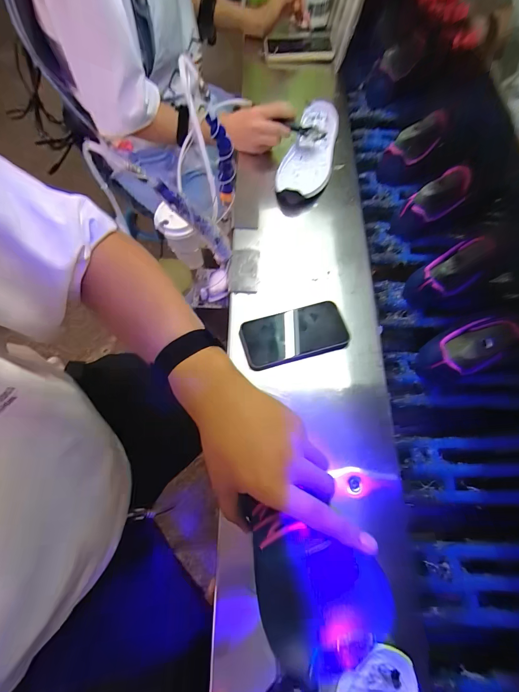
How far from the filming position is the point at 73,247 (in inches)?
9.97

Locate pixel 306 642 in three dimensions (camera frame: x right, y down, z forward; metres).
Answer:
(0.025, 0.157, 0.154)

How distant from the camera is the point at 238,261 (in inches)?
20.60

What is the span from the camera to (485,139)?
607 mm

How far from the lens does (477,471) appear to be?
452 mm

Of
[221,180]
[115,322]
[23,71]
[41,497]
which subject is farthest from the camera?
[23,71]

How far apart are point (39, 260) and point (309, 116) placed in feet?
2.195

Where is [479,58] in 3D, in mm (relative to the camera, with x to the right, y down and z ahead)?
(673, -878, 948)

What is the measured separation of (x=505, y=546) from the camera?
405 mm

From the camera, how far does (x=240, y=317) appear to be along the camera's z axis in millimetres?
507

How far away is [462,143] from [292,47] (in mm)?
557

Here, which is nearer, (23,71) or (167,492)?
(23,71)

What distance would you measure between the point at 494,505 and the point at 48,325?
0.613 meters

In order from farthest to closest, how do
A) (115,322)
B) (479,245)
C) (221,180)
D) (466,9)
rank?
1. (466,9)
2. (221,180)
3. (479,245)
4. (115,322)

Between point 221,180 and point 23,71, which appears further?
point 23,71

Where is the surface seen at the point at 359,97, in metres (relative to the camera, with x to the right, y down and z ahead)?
(0.259, -0.641, 0.798)

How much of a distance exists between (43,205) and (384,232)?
0.576 m

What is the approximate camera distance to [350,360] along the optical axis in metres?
0.483

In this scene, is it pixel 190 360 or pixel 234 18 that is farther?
pixel 234 18

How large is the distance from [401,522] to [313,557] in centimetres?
30.1

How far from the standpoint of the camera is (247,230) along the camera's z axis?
560 millimetres

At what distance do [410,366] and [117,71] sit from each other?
2.431 ft

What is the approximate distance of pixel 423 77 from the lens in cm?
80.6
